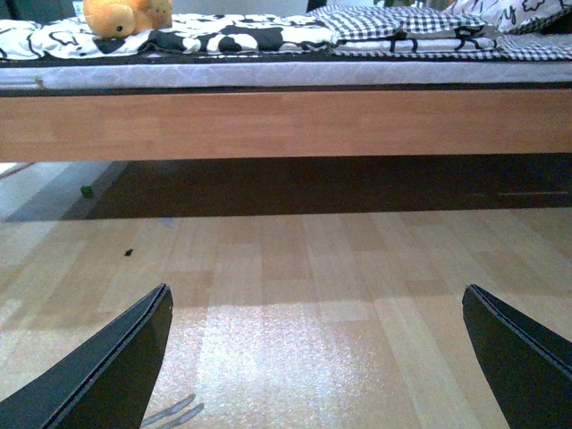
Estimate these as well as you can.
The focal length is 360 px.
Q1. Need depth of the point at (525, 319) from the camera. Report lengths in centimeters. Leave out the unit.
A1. 8.4

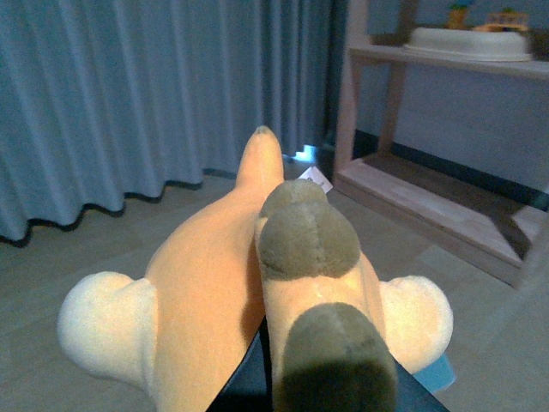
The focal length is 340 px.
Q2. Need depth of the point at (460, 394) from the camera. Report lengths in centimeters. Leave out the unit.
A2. 61.1

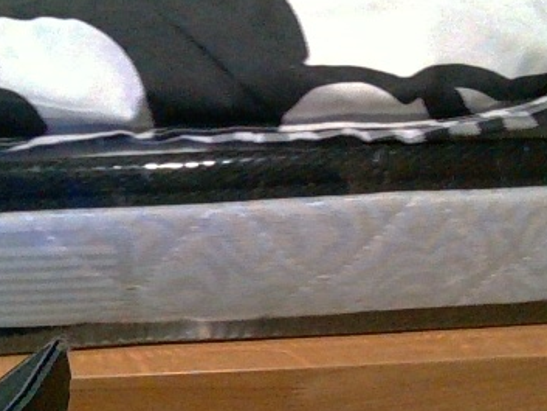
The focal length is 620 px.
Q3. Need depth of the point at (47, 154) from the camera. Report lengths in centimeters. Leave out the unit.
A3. 22.4

